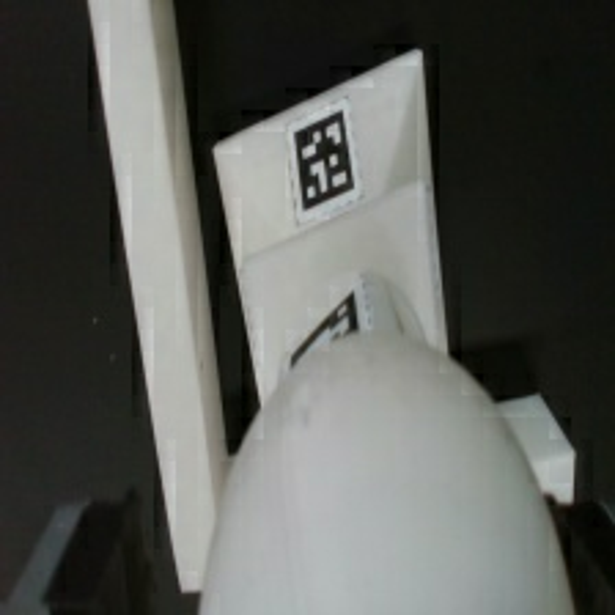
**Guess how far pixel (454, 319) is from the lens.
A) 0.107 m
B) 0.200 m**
B

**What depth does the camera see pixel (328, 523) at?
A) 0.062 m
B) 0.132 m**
A

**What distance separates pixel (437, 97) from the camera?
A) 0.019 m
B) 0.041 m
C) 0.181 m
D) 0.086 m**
C

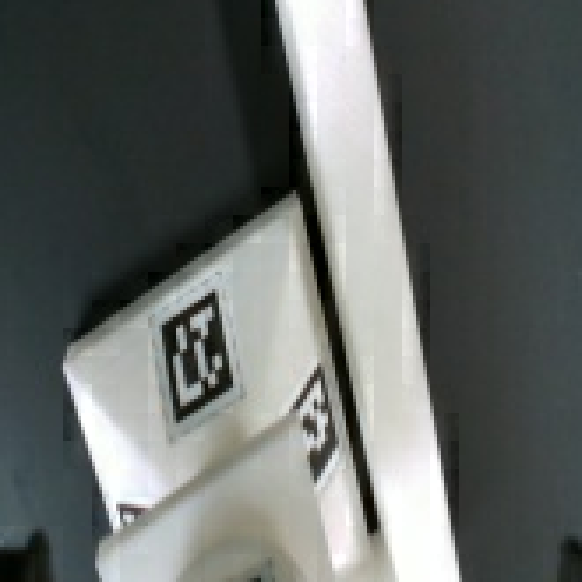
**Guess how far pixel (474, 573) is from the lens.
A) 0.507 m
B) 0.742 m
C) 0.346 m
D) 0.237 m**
D

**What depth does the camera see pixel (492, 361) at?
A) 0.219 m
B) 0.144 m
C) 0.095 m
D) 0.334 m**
A

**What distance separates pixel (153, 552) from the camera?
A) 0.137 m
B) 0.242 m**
A

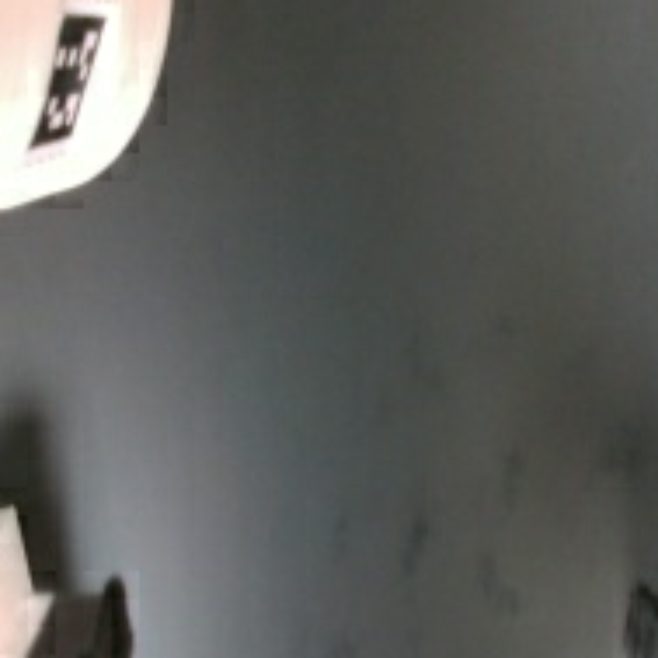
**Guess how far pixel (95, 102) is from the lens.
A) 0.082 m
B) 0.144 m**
B

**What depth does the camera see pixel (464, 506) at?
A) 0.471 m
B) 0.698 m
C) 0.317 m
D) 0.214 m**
D

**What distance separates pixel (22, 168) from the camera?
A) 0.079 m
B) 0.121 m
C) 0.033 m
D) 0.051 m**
B

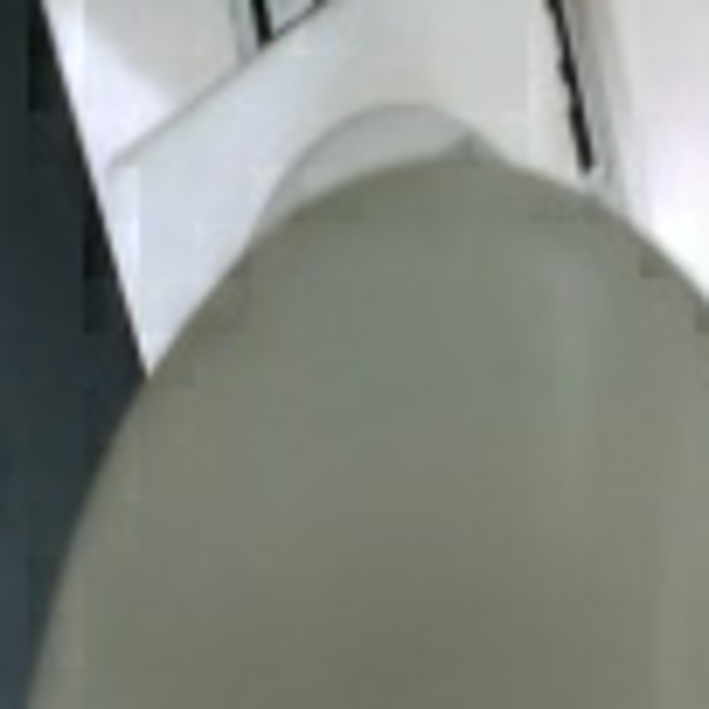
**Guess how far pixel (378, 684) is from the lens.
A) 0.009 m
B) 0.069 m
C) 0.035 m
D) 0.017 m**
B

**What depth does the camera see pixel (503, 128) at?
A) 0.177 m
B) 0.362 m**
A

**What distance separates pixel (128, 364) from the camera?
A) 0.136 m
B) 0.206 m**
B

